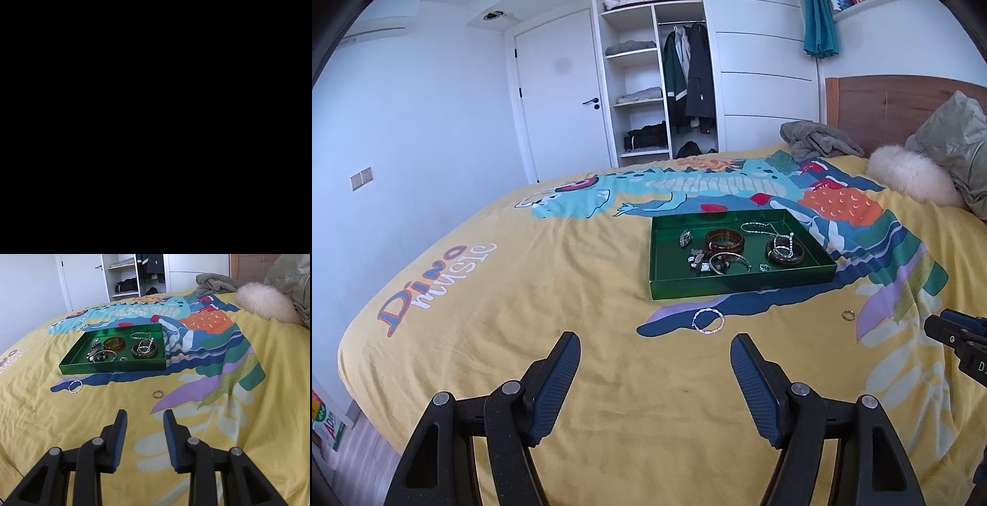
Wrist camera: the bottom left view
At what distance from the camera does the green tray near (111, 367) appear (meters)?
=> The z-distance from the camera to the green tray near (111, 367) is 0.355m.
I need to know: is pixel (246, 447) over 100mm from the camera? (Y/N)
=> Y
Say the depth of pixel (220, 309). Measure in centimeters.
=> From the lens, pixel (220, 309) is about 50.1cm away.
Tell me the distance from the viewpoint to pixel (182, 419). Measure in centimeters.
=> The range from the camera to pixel (182, 419) is 24.2cm.
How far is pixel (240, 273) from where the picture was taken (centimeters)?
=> From the lens, pixel (240, 273) is about 87.9cm away.
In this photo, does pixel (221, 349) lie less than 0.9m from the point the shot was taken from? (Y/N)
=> Y
